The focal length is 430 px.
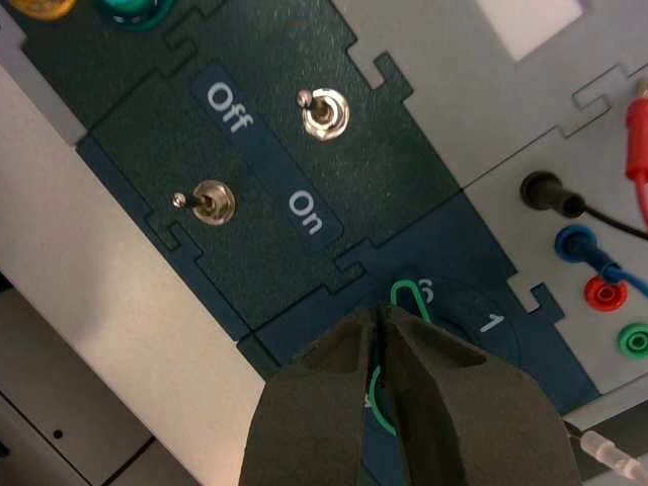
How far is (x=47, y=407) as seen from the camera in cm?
45.3

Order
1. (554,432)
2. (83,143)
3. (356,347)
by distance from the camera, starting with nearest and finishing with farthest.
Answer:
(554,432) → (356,347) → (83,143)

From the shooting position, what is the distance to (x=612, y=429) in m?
0.164

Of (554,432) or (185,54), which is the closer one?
(554,432)

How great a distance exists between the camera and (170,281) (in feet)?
0.919

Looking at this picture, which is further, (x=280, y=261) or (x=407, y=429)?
(x=280, y=261)

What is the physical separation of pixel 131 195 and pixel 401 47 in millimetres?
115

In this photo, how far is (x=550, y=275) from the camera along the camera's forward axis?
152 mm

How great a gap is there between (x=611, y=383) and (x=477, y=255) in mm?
74

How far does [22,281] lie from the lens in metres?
0.299

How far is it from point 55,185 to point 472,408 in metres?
0.287

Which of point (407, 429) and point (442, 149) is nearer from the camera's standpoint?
point (407, 429)

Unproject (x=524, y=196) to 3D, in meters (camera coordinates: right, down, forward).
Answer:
(0.070, -0.016, 0.145)

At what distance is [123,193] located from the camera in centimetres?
17.3

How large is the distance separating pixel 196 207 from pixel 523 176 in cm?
11.7

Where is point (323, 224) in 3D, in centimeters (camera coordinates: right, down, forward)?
(0.0, -0.7, 16.2)

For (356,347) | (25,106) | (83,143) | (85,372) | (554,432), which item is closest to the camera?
(554,432)

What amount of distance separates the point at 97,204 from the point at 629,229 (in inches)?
10.88

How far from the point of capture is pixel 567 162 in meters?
0.141

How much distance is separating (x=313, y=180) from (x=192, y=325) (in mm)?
170

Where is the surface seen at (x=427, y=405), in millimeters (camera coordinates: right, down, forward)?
(20, 32, 84)

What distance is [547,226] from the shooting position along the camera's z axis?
148 millimetres

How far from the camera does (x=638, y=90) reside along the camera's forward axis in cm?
13.2
